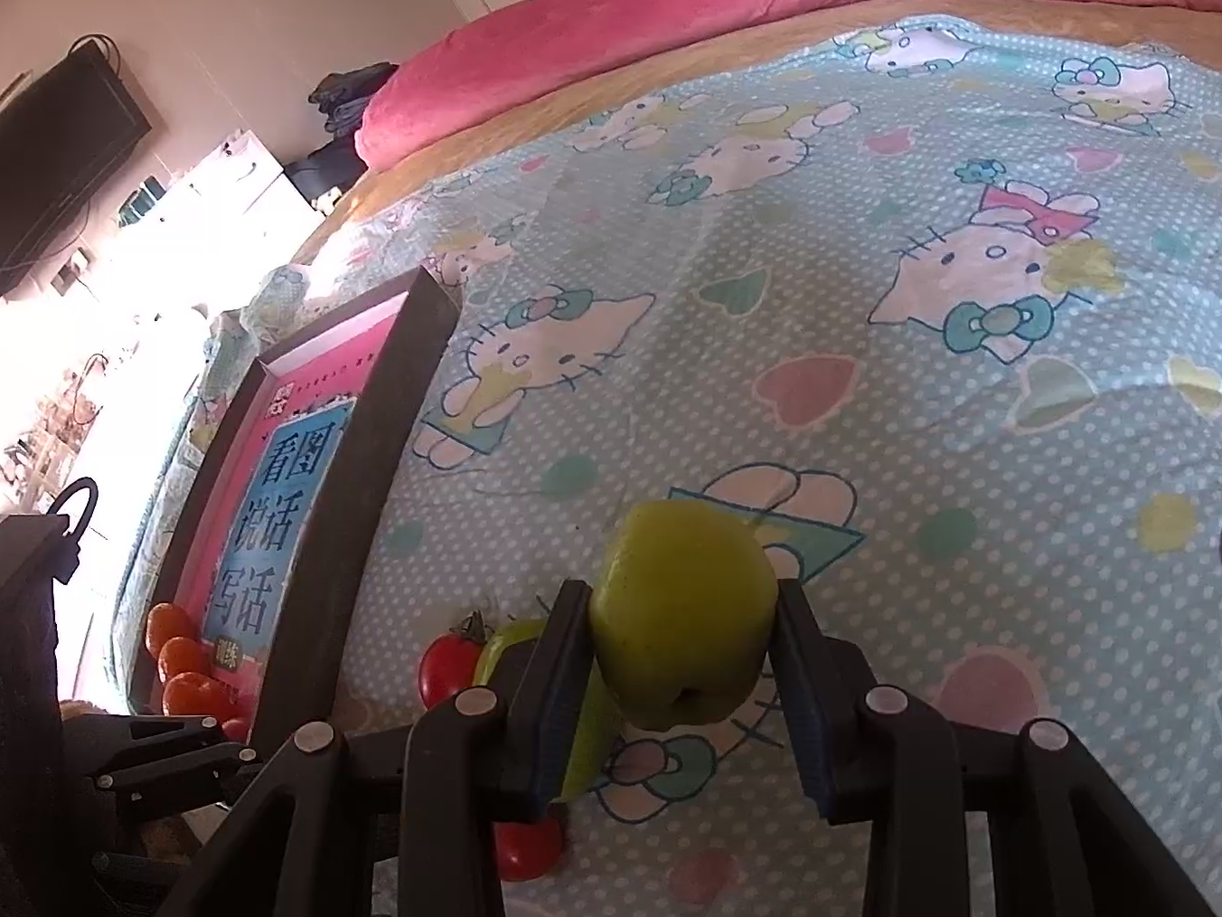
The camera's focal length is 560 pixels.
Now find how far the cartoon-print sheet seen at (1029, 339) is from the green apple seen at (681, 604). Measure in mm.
145 mm
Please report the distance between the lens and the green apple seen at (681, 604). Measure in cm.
10.0 cm
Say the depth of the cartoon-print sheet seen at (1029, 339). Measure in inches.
6.2 in
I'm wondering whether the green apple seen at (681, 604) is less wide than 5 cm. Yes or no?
yes
